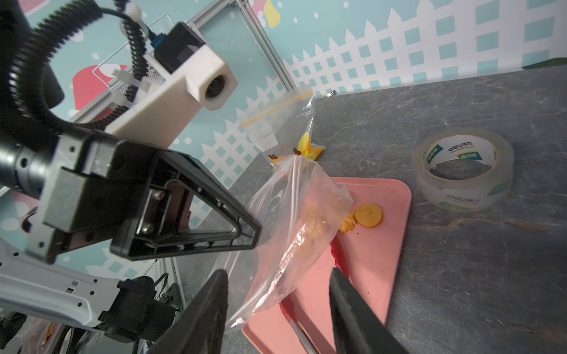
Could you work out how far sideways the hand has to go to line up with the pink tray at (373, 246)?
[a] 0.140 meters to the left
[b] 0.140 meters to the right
b
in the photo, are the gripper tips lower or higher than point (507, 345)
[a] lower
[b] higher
b
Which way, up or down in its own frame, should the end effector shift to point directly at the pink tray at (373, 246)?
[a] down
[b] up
a
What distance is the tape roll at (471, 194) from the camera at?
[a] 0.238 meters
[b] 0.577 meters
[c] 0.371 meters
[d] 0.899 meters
a
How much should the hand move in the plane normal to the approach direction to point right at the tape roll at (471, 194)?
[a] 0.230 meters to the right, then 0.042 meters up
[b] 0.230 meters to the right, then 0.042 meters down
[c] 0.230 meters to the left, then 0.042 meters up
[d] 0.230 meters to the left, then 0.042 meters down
b
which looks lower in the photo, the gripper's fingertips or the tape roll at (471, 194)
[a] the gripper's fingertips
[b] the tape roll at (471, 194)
a
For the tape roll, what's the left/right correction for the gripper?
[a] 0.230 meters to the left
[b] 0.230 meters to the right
b
